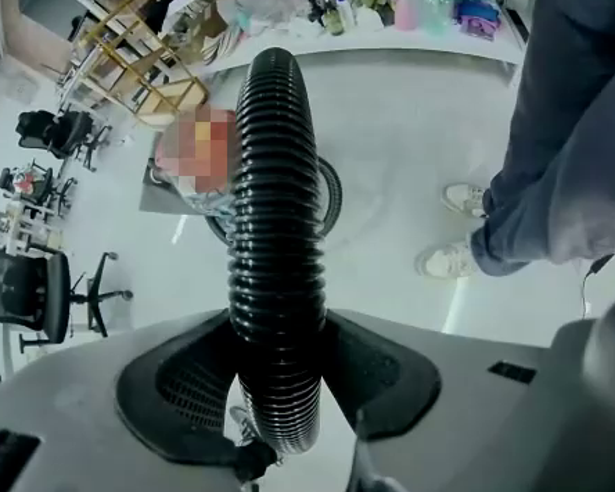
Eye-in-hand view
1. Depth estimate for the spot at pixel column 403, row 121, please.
Approx. 67.7 cm.
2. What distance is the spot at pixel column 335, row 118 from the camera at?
Approx. 76.4 cm.
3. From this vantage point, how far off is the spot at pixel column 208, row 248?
Approx. 87.8 cm.
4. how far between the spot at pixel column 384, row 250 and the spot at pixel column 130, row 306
Approx. 139.8 cm.
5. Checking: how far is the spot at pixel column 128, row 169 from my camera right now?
Approx. 126.5 cm.
